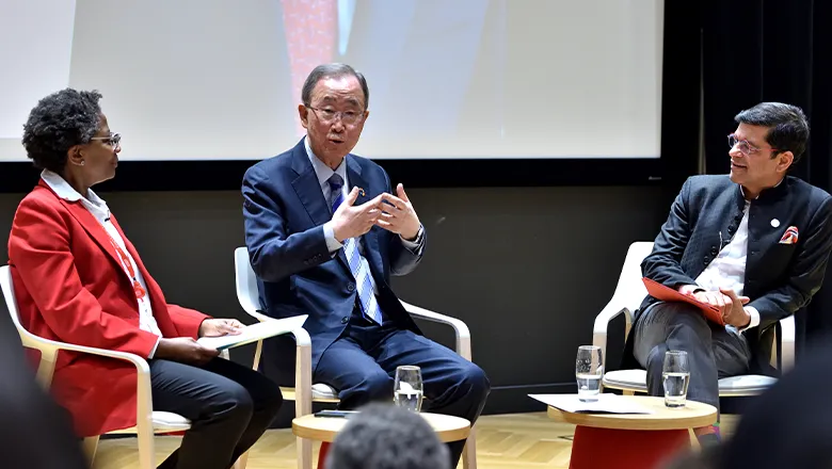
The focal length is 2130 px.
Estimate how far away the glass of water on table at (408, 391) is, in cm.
512.1
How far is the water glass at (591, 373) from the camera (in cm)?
561.3
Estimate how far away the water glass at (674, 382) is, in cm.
560.9
